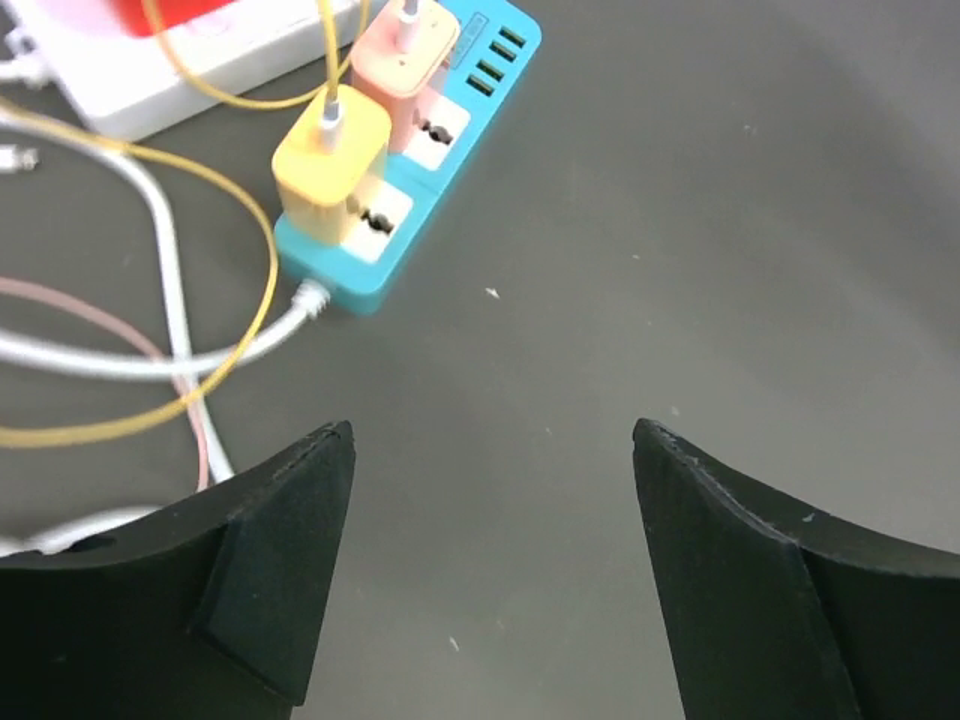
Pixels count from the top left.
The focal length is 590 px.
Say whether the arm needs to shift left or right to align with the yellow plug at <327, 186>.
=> To line up with the yellow plug at <327, 186>, the gripper must shift left.
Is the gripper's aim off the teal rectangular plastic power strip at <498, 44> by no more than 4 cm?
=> yep
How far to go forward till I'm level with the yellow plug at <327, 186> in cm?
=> Moving straight along its axis, the tool tip reaches the level of the yellow plug at <327, 186> after 8.8 cm.
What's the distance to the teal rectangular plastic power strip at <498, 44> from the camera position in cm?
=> In this image, the depth of the teal rectangular plastic power strip at <498, 44> is roughly 26.8 cm.
